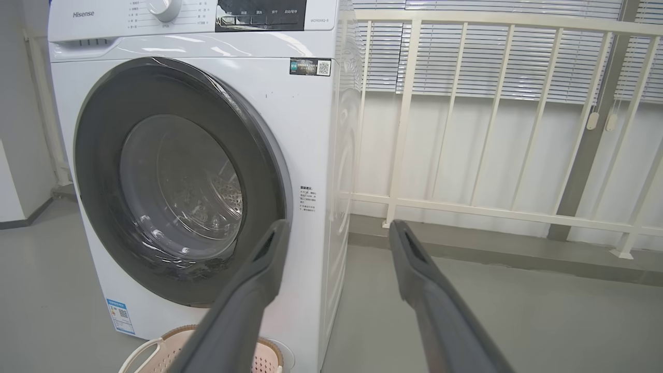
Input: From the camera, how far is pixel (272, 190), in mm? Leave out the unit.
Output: 417
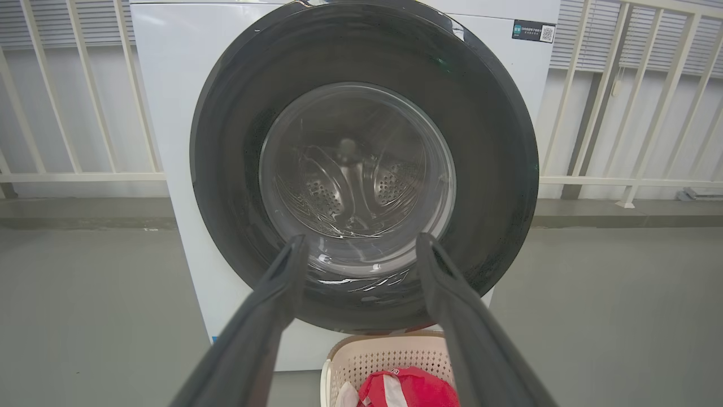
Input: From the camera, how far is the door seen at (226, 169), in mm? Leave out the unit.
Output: 408
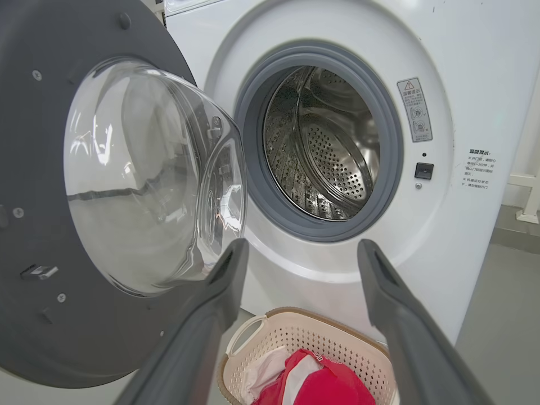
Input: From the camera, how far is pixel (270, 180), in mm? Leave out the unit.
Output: 619
